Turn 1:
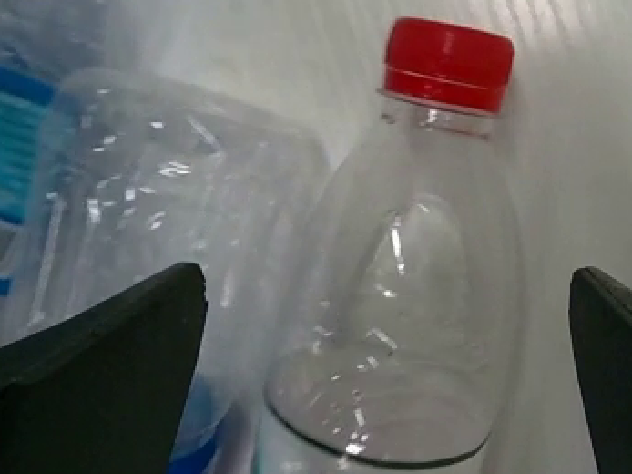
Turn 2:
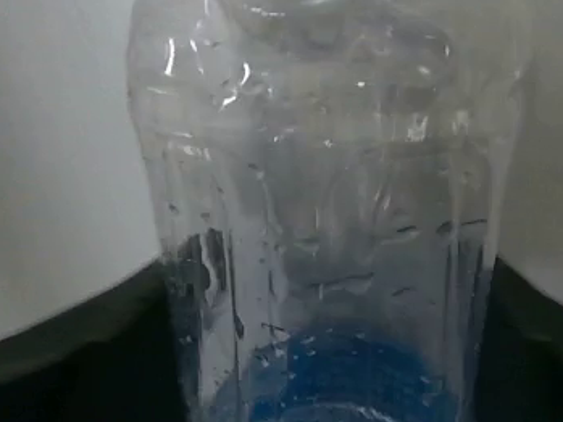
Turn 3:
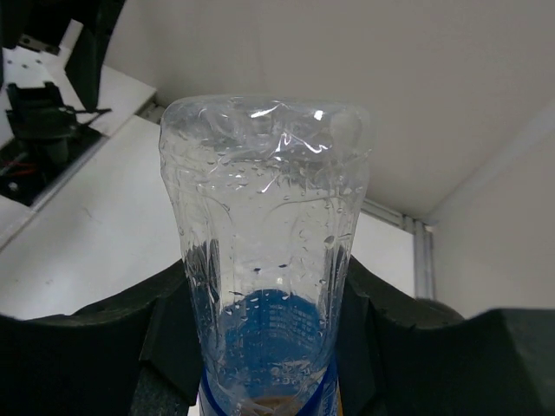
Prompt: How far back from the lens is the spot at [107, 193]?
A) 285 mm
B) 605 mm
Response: B

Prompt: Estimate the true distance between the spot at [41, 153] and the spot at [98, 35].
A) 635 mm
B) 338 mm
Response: B

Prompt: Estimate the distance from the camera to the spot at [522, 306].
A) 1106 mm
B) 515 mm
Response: B

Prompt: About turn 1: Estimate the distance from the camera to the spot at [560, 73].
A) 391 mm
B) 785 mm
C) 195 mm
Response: C

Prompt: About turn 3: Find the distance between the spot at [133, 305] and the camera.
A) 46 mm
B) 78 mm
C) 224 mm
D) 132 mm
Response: B

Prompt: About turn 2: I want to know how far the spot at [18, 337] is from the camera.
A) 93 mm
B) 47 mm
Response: A

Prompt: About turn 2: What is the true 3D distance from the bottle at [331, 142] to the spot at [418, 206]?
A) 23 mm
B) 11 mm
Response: A

